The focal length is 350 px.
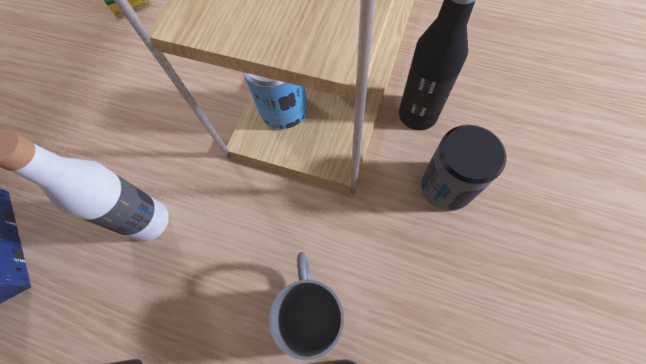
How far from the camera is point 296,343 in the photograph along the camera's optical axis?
0.428m

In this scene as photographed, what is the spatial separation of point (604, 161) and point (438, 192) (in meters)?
0.261

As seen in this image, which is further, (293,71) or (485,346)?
(485,346)

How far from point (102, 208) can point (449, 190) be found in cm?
38.7

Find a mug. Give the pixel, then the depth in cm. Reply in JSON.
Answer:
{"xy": [306, 316], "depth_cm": 43.9}

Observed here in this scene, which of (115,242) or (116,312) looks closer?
(116,312)

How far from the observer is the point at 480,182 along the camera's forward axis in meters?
0.382

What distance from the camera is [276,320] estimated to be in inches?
14.79

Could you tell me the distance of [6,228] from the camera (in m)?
0.486

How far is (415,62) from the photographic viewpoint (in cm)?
42.3

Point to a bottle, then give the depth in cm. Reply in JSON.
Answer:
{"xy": [83, 188], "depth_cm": 34.9}

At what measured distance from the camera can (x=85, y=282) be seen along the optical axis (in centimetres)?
47.4

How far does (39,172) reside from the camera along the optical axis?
31.1 centimetres

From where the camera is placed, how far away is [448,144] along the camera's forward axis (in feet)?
1.305

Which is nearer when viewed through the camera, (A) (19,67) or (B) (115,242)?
(B) (115,242)

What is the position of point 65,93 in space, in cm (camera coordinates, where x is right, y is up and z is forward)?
(-43.0, 14.8, 59.1)

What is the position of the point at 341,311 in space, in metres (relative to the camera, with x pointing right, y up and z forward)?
(0.019, -0.130, 0.354)

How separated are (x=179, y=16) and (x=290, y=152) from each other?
23.4 centimetres

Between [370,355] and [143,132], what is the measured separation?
0.463m

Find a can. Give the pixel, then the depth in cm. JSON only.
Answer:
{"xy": [463, 166], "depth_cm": 38.7}
